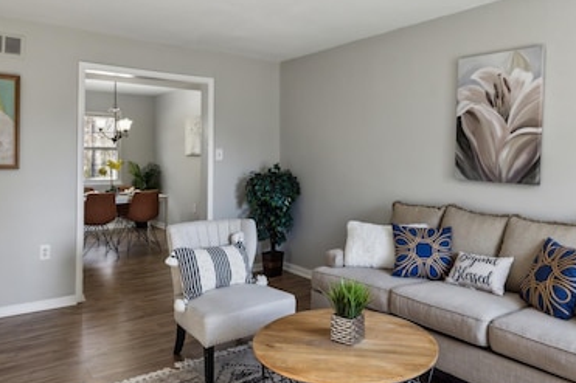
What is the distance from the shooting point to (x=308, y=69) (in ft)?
16.0

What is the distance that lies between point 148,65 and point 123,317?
2.28 m

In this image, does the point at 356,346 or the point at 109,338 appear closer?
the point at 356,346

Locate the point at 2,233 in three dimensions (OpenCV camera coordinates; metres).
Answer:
(-2.28, 0.33, 3.76)

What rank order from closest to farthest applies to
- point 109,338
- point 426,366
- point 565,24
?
point 426,366, point 565,24, point 109,338

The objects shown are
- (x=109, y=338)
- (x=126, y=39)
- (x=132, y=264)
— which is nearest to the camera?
(x=109, y=338)

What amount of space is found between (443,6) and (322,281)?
2.19 meters

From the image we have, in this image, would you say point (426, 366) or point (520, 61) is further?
point (520, 61)

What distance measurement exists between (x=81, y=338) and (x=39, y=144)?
5.36 feet

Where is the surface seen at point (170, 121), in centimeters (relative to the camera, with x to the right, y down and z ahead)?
(-200, -120, 782)

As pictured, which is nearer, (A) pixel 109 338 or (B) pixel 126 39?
(A) pixel 109 338

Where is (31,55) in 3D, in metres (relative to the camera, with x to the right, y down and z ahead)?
(-2.10, -1.13, 3.77)

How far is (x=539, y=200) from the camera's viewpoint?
3.07 m

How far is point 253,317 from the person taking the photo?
9.00ft

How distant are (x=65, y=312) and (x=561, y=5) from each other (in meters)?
4.30

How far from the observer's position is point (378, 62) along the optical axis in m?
4.11

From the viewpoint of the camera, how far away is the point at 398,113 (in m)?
3.94

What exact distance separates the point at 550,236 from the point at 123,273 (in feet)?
13.6

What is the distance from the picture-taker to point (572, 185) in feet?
9.50

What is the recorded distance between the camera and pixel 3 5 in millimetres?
3348

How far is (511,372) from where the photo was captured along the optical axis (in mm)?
2344

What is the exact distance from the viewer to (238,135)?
506 cm

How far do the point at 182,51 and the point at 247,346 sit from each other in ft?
9.63
